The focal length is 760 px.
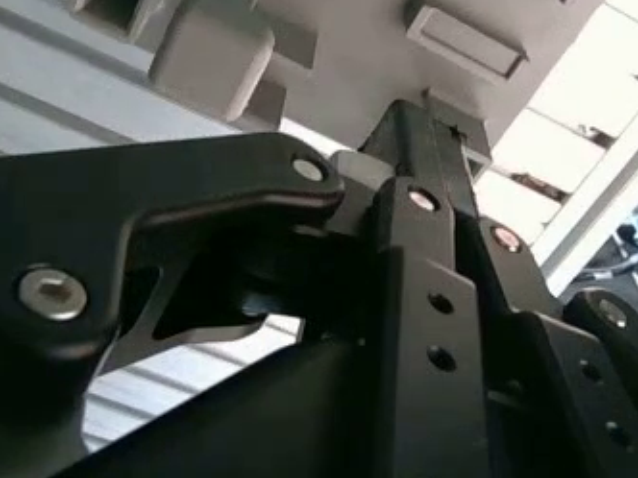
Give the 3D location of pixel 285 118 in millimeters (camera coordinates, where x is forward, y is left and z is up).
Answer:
(381, 16, 61)

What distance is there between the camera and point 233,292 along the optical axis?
4.42 inches

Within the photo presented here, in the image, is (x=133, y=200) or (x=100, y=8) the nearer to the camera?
(x=133, y=200)

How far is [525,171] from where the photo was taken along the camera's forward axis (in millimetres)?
401

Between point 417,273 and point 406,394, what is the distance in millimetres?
24

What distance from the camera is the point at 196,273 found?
11.0cm

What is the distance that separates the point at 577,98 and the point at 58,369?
0.348m

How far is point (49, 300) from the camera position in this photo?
0.076 m

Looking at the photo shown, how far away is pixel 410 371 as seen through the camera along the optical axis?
82 mm

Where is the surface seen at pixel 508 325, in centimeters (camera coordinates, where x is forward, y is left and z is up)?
(10.8, -2.7, -1.2)

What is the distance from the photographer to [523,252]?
129mm

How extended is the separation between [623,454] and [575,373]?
13 millimetres

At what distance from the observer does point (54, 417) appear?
77 mm

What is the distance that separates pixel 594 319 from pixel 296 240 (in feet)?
0.156

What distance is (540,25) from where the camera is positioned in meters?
0.342

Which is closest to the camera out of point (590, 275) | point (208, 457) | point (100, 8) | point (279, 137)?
point (208, 457)

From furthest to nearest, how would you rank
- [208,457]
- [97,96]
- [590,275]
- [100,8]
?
[590,275] → [97,96] → [100,8] → [208,457]

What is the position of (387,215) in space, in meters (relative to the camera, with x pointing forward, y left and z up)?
(0.116, -0.010, 0.004)

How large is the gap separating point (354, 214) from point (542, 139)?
0.292 metres

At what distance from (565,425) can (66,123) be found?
356mm

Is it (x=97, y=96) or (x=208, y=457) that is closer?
(x=208, y=457)

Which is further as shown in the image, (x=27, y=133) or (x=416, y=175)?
(x=27, y=133)

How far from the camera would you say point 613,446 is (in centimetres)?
8.4
